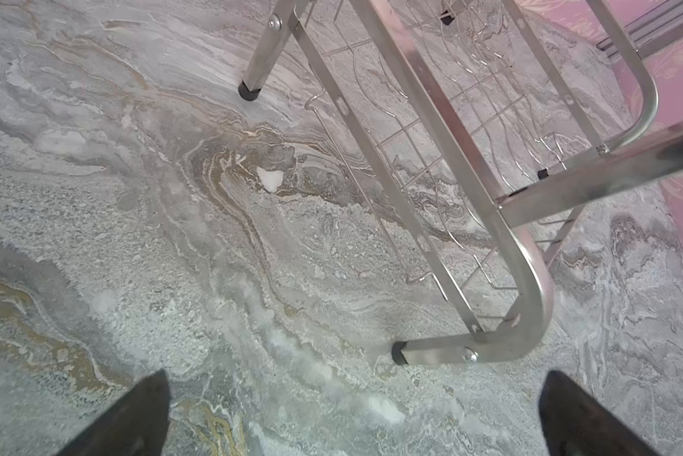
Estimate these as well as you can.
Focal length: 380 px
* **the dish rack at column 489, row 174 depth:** 18.4 cm
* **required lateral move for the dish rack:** right
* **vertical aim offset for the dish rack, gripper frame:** 0.5 cm up
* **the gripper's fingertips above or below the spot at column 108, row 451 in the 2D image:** above
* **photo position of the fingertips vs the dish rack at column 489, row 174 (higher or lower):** lower
